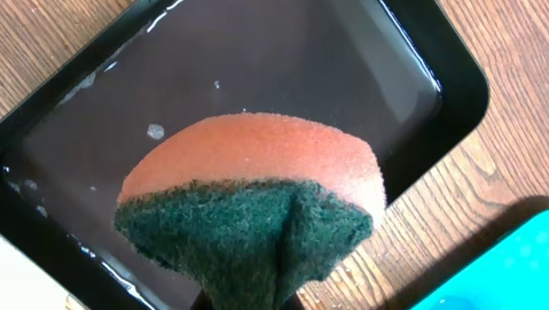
The estimated depth of pixel <433, 176> from the camera is 291 millimeters.
From the lens, pixel <38, 227> is about 215 millimeters away.
Pixel <213, 223> has a depth from the camera of 69 millimeters.
As for pixel <251, 241> and pixel <219, 69>, the farther away is pixel <219, 69>.
The range from the camera to pixel <426, 247> is 301 millimeters.
Measured from the camera, pixel <287, 8> is 238 millimeters away.
Taking depth into account, pixel <433, 176> and pixel <251, 241> are 254 millimeters apart.
